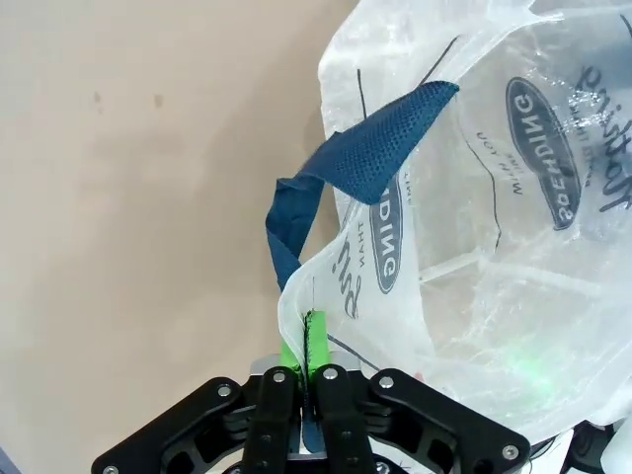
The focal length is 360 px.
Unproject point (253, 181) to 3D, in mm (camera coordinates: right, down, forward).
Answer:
(-55, -54, 314)

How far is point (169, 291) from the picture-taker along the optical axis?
0.31m

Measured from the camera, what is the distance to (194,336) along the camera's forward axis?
326 mm

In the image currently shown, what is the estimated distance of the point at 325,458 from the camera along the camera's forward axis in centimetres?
7.5

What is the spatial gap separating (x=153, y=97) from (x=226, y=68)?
0.07m

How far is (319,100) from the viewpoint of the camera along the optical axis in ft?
1.03

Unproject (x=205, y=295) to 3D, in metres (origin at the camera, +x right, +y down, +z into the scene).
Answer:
(-0.102, 0.050, 0.322)

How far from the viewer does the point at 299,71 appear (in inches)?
11.96

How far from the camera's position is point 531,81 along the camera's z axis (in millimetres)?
200

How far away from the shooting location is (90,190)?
27.3 cm

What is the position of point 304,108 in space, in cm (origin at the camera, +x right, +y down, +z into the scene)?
(-1.0, -12.2, 31.2)

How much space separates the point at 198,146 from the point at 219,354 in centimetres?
20.0

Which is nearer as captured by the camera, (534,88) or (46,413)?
(534,88)

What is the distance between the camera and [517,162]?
26.0cm

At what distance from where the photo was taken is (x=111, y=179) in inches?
10.92

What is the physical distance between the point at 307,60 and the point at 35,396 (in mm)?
462

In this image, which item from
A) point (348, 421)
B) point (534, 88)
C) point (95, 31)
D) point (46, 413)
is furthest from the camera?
point (46, 413)

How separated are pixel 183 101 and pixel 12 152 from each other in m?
0.18

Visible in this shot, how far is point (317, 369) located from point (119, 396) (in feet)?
1.04

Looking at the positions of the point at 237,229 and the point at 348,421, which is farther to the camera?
the point at 237,229

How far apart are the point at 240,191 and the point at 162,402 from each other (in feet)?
0.78

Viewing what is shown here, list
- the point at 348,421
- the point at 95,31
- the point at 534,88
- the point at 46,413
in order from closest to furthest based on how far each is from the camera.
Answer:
1. the point at 348,421
2. the point at 534,88
3. the point at 95,31
4. the point at 46,413
